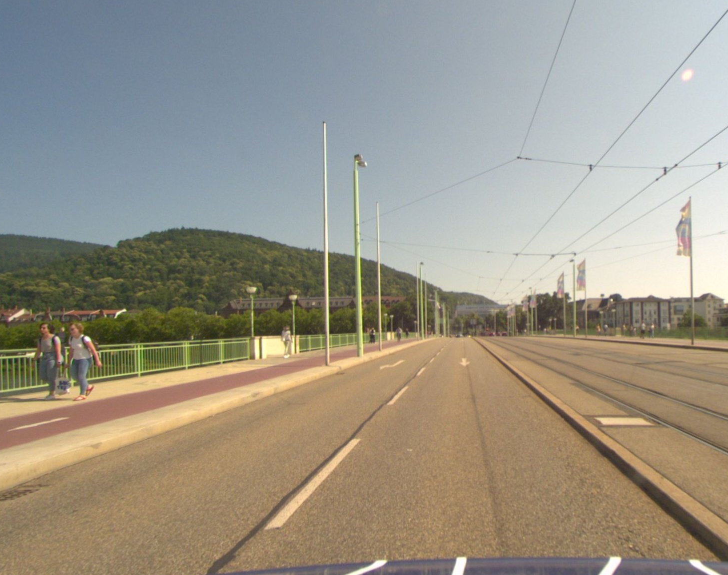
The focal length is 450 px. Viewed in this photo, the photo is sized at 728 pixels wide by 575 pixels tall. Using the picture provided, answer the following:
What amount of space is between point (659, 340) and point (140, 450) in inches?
1506

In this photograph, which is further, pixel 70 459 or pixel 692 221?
pixel 692 221

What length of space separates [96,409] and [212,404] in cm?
215

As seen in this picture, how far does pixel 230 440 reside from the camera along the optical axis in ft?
25.5

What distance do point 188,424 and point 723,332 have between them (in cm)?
3671

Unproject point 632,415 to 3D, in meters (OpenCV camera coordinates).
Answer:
(4.65, 2.19, 6.95)

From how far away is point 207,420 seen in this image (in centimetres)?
933

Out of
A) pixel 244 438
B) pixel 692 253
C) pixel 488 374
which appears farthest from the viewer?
pixel 692 253

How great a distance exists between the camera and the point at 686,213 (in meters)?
26.6

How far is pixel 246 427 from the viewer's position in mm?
8851

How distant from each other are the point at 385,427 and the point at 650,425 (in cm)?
435

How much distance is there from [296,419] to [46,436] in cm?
368

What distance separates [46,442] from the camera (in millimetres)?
7532

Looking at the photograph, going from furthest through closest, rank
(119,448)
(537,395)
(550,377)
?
1. (550,377)
2. (537,395)
3. (119,448)

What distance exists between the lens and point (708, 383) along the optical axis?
9.82m

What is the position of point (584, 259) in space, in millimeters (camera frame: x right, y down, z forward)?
(27400, -3679, 52557)

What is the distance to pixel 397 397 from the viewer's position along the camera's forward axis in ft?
36.7

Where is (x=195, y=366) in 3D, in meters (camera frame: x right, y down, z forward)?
(-6.09, 3.05, 18.78)

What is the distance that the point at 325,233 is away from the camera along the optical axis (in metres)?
19.3

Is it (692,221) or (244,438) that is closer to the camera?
(244,438)

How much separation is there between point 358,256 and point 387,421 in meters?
17.4

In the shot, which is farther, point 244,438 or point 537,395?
point 537,395

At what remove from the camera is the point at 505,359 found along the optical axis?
2022 centimetres
